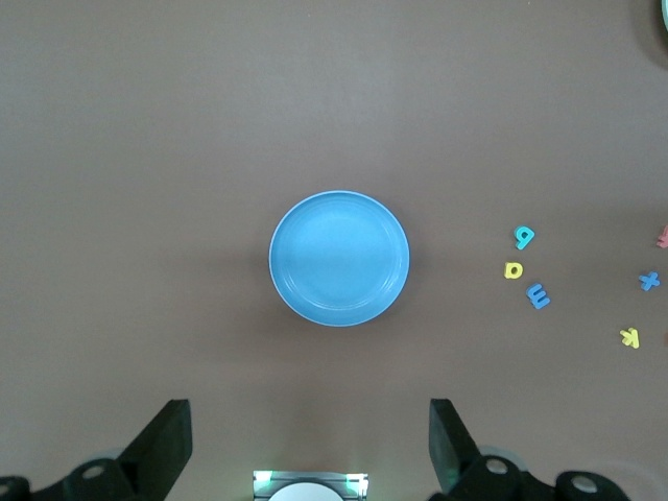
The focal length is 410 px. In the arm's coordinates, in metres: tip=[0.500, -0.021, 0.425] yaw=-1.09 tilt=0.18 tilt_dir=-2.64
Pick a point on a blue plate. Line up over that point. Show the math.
Blue plate: at (339, 245)
Where the gripper would land: (328, 219)
Error right in the image ≈ 0.015 m
Error up in the image ≈ -0.037 m
Image right, in the arm's axes = (cos(yaw), sin(yaw)) = (cos(-1.09), sin(-1.09)) = (0.462, -0.887)
Image up, in the arm's axes = (-sin(yaw), cos(yaw)) = (0.887, 0.462)
Move = error right * image right + error up * image up = 0.015 * (0.462, -0.887) + (-0.037) * (0.887, 0.462) = (-0.026, -0.030) m
Goal = tip + move = (0.500, -0.021) + (-0.026, -0.030) = (0.474, -0.051) m
Distance to move = sqrt((-0.026)^2 + (-0.030)^2) = 0.040 m
Lined up already (within 0.02 m)? 0.040 >= 0.02, so no
